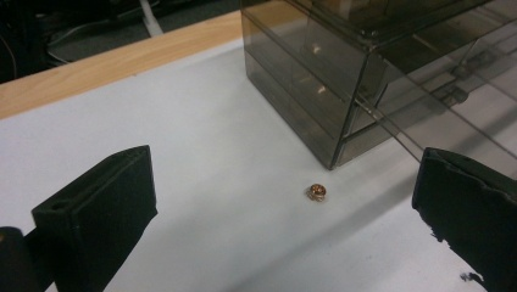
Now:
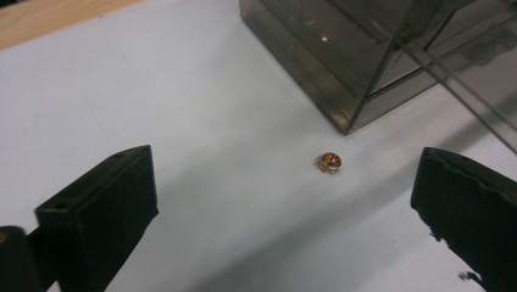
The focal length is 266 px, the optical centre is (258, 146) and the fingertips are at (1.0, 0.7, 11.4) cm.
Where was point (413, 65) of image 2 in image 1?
[370, 119]
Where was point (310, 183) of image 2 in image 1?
[300, 209]
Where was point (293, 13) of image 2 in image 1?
[284, 75]
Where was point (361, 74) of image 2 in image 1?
[335, 123]
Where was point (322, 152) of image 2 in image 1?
[311, 183]
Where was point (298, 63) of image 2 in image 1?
[292, 112]
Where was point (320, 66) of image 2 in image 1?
[307, 116]
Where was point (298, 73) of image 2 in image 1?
[292, 120]
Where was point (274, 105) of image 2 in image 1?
[272, 145]
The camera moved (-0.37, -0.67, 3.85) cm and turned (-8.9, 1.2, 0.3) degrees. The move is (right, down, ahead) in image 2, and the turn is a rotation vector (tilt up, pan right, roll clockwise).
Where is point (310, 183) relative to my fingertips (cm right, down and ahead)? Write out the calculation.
Match in image 1: (300, 209)
Lens distortion: small, but the parallax is too slight for a reliable depth
Depth ≈ 15.3 cm
Right of the camera = (x - centre x) * depth / focal length = (310 - 258) * 15.3 / 266 = 3.0 cm
Down from the camera = (y - centre y) * depth / focal length = (183 - 146) * 15.3 / 266 = 2.1 cm
Offset = (right, down, depth) - fingertips = (3.0, 2.1, 15.3) - (1.0, 0.7, 11.4) = (2.0, 1.4, 3.9) cm
Between the fingers? no
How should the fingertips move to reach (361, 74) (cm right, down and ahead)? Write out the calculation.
Match in image 1: (335, 123)
Lens distortion: small
Corrected for the turn = (335, 123) rotated by (8.9, -1.2, -0.3) degrees = (331, 80)
Shift in x = 331 - 361 = -30 px
Pixels from centre = 331 - 258 = 73 px
Depth = (focal length * move right - pixels from centre * move ahead) / shift = (266 * (-0.37) - 73 * 3.85) / (-30) = (-98.42 - 281.05) / (-30) = -379.47 / (-30) = 12.6 cm
Right of the camera = (x - centre x) * depth / focal length = (361 - 258) * 12.6 / 266 = 4.9 cm
Down from the camera = (y - centre y) * depth / focal length = (74 - 146) * 12.6 / 266 = -3.4 cm
Offset = (right, down, depth) - fingertips = (4.9, -3.4, 12.6) - (1.0, 0.7, 11.4) = (3.9, -4.1, 1.2) cm
Between the fingers? no
